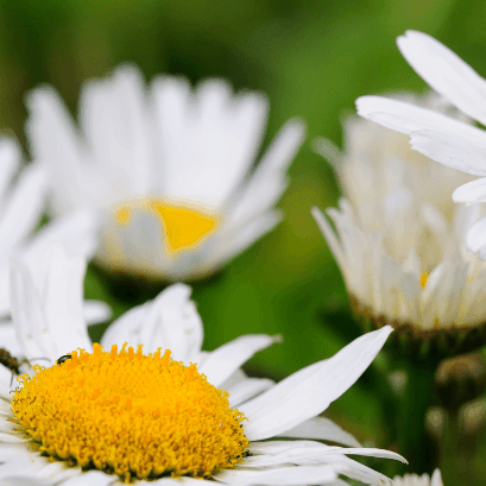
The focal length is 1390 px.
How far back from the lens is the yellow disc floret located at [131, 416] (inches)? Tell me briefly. Estimated at 4.3 in.
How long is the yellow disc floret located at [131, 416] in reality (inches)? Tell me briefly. I make the yellow disc floret located at [131, 416] about 0.7 in.
